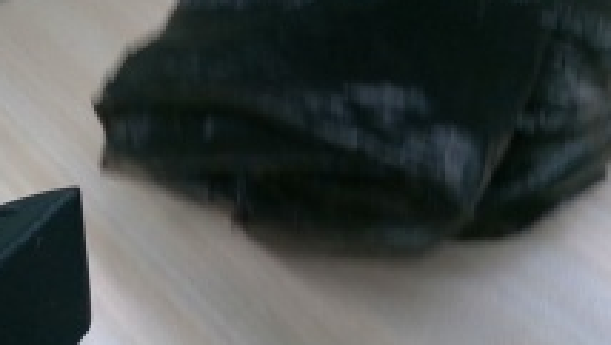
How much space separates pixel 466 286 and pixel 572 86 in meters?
0.05

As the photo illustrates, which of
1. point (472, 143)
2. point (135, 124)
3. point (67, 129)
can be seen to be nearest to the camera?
point (472, 143)

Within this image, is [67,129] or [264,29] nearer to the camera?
[264,29]

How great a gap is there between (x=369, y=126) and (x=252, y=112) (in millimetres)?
23

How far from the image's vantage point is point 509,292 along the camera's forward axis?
151 millimetres

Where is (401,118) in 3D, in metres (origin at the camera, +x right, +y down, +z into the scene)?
(0.017, -0.010, 0.112)

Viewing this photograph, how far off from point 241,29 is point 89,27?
0.09 metres

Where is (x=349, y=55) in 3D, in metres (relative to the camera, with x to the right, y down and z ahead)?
(0.009, -0.023, 0.120)

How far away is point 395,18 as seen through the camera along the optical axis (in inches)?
4.87

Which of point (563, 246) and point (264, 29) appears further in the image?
point (563, 246)

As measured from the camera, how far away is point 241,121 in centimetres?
12.0

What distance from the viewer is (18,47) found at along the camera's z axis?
0.20 metres

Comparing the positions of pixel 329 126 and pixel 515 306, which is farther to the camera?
pixel 515 306

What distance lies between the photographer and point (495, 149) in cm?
11.3

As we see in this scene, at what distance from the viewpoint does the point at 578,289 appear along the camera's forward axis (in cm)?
15.1

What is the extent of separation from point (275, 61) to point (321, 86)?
1.1 centimetres

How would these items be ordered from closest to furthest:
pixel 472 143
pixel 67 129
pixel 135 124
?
pixel 472 143, pixel 135 124, pixel 67 129

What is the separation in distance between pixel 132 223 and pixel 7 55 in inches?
2.99

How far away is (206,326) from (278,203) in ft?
0.13

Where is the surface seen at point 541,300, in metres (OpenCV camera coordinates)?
(0.057, 0.031, 0.150)

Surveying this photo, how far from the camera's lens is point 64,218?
0.08m

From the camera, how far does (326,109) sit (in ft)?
0.37

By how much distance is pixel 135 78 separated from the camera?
0.13 m
